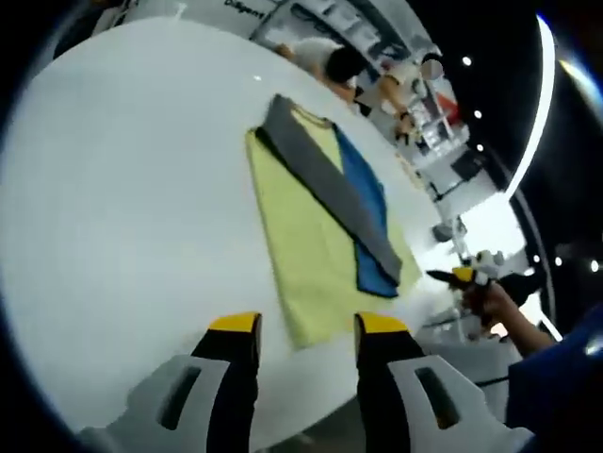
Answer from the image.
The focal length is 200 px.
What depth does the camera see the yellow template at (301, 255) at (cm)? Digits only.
19.1
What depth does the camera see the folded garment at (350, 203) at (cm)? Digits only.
31.3
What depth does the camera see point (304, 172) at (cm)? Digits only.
26.3
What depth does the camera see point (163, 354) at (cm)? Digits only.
7.6
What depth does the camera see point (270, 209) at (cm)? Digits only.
19.2
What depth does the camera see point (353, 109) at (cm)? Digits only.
98.4
